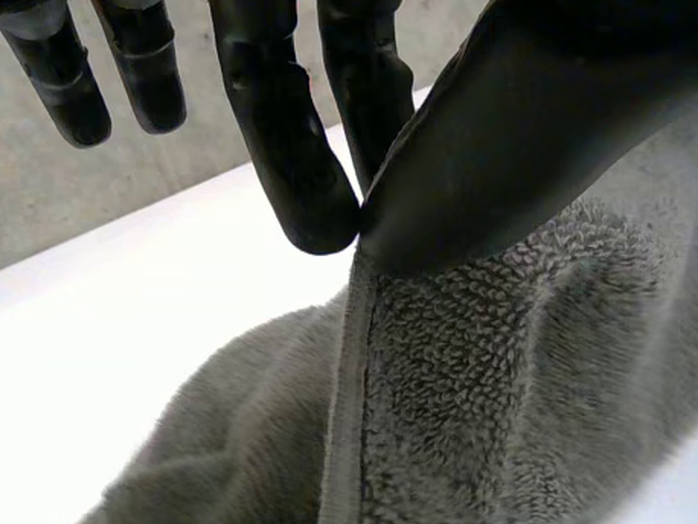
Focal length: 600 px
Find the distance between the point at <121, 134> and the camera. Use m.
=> 0.678 m
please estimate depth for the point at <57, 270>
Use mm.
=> 599 mm
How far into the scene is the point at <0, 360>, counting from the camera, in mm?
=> 458 mm
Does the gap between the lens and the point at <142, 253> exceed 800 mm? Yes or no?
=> No
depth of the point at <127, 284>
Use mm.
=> 532 mm
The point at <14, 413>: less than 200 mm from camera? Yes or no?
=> No
